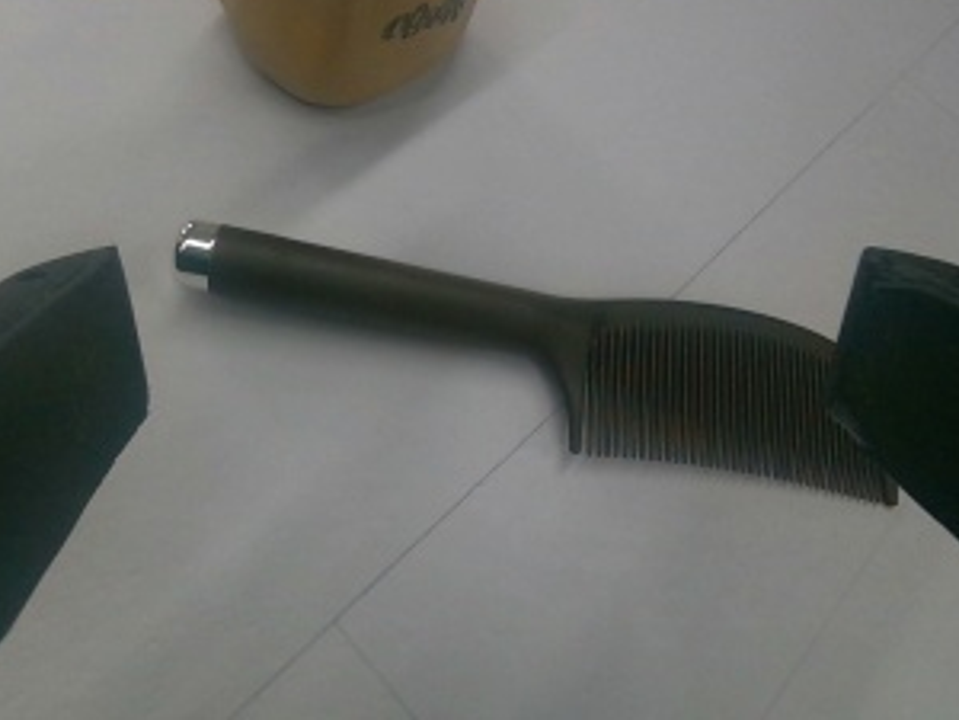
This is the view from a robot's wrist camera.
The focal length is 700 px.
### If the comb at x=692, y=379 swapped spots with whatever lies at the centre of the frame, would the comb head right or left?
left

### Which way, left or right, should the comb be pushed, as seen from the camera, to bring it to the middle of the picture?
left

